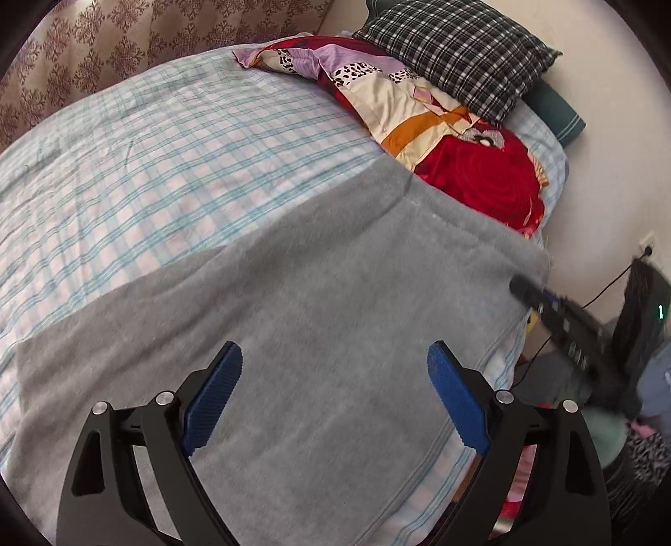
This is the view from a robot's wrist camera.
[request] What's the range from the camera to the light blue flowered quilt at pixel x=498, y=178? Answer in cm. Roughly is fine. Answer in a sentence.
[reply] The camera can't see the light blue flowered quilt from here.
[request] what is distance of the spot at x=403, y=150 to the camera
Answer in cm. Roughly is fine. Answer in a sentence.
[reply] The spot at x=403, y=150 sits about 33 cm away.
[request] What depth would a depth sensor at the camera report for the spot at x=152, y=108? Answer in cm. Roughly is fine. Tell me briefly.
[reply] Maybe 26 cm.
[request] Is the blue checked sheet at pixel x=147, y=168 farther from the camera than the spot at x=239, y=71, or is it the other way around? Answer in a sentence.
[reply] That would be the spot at x=239, y=71.
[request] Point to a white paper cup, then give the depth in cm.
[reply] I don't see any white paper cup in this image.
